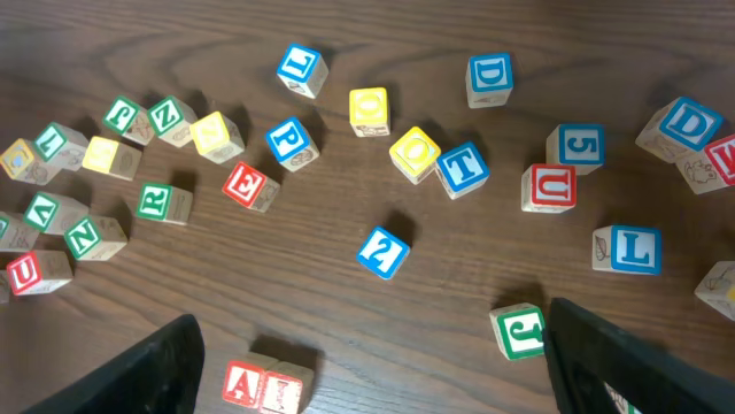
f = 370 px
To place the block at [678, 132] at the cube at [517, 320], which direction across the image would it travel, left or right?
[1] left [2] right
[1] left

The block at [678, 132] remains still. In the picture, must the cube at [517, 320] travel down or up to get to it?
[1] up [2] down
[1] up

